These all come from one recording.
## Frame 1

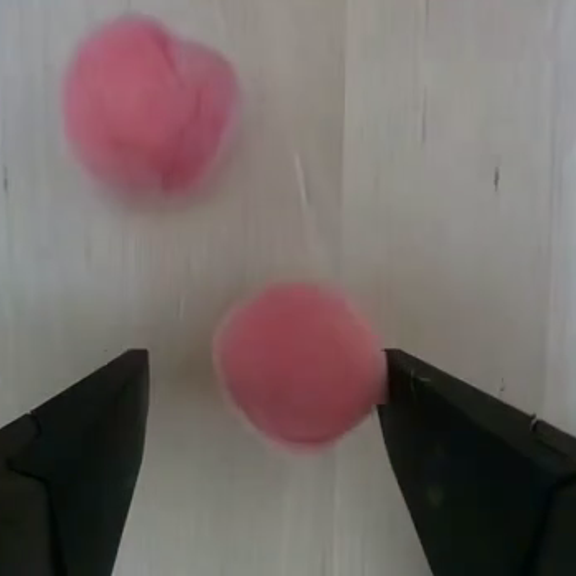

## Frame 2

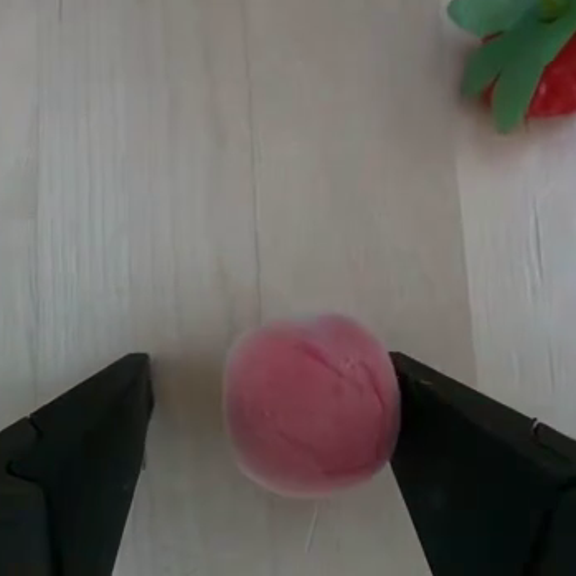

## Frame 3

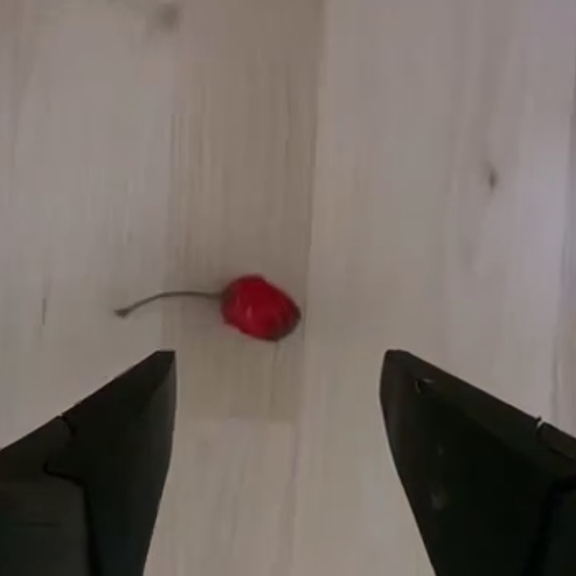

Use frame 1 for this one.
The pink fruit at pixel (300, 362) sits 1.2 cm from the gripper's fingertips.
